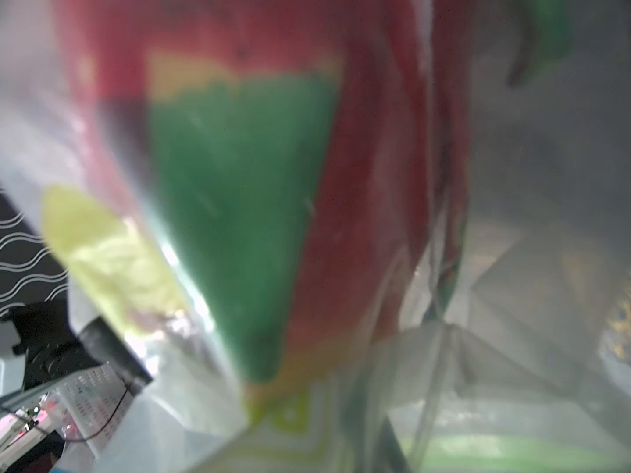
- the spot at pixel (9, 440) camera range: 38.1 in
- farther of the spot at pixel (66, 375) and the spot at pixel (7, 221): the spot at pixel (7, 221)
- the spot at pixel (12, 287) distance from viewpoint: 22.6 in
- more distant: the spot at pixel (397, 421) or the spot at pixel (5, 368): the spot at pixel (5, 368)
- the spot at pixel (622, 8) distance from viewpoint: 3.4 in
